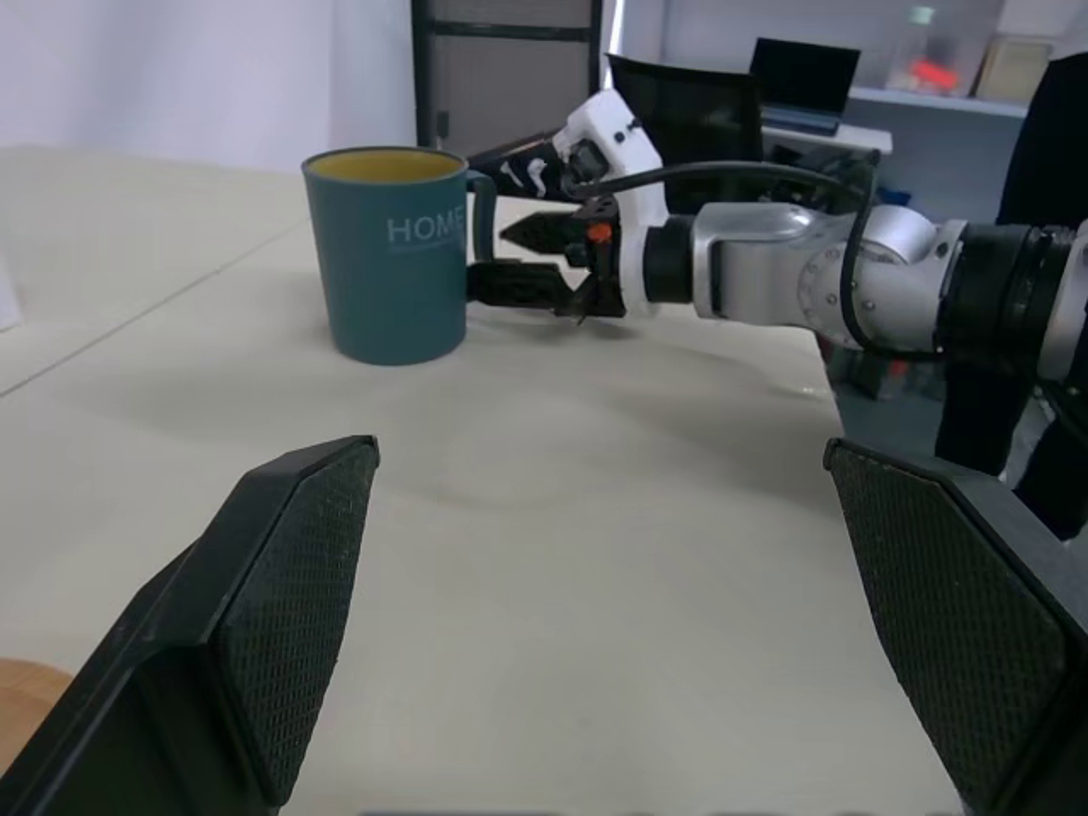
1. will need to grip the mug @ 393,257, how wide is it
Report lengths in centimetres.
about 7.4 cm
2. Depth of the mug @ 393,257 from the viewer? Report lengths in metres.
about 0.332 m
